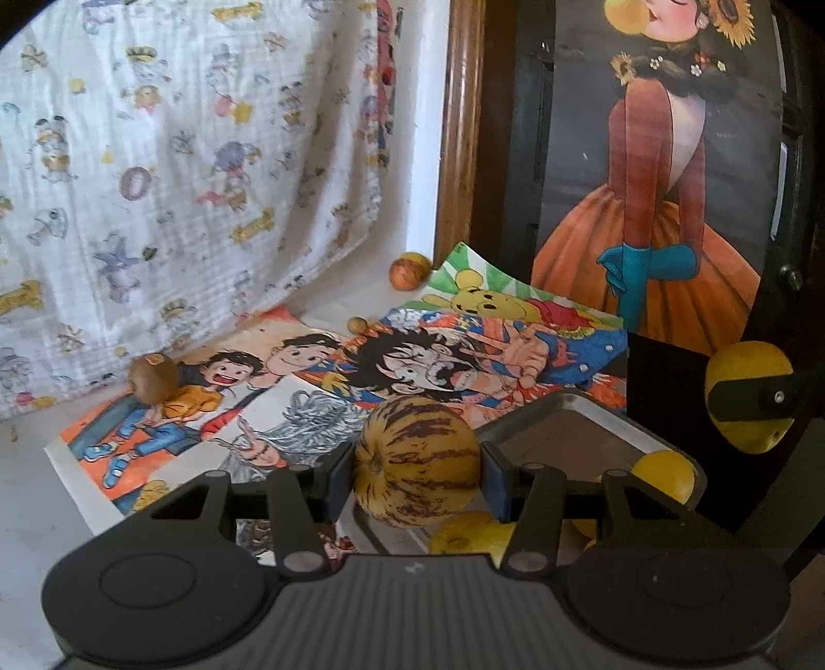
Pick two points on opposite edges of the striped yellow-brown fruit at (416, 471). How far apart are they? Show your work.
Physical size ~ 4.6 cm
Opposite edges: (416, 397), (416, 526)
Size in the image = 526 - 397 = 129 px
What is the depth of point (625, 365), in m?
0.456
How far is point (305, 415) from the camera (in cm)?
36.9
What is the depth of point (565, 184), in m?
0.804
